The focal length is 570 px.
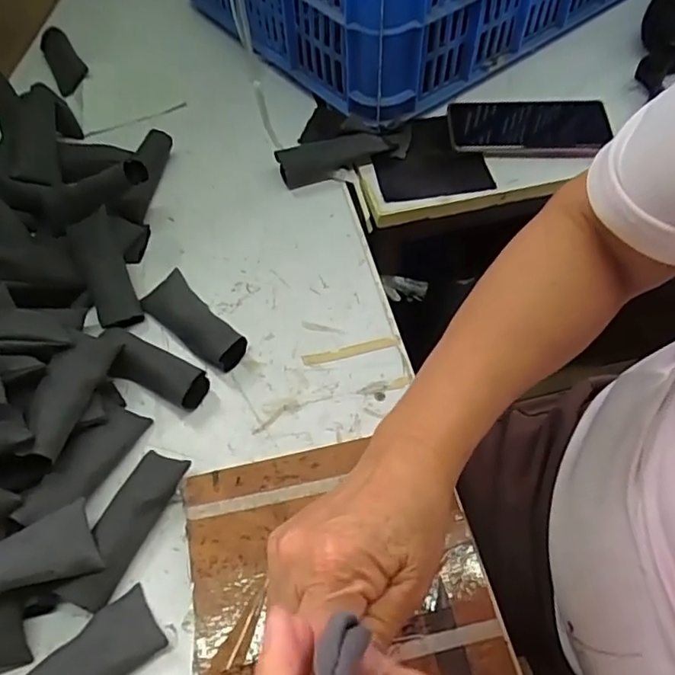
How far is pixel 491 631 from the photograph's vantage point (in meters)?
0.336

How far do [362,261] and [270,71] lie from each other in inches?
11.12

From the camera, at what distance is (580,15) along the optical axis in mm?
667

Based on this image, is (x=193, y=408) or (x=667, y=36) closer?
(x=193, y=408)

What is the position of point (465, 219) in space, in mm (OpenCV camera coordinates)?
(126, -117, 564)

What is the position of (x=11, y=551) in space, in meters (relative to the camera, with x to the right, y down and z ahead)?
(-0.189, 0.124, 0.332)

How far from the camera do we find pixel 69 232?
0.489 meters

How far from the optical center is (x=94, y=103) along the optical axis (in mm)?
612

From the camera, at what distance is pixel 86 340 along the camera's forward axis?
0.422m

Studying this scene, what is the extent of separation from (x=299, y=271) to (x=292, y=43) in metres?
0.258

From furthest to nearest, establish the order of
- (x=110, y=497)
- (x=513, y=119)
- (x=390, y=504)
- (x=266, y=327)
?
(x=513, y=119), (x=266, y=327), (x=110, y=497), (x=390, y=504)

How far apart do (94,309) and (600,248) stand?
0.386 metres

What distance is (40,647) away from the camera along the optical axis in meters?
0.352

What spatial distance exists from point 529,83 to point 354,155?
0.729ft

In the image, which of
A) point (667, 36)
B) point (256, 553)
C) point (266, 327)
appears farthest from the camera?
point (667, 36)

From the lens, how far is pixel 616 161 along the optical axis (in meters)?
0.299

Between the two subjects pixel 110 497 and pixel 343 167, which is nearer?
pixel 110 497

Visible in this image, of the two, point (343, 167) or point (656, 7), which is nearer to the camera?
point (343, 167)

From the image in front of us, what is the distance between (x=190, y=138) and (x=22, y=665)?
0.484 metres

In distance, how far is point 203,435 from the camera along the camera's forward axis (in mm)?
424

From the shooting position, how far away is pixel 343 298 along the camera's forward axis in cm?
48.4

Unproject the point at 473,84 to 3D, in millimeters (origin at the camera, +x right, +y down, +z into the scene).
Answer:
(146, -271, 616)

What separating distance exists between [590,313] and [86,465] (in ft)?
1.112
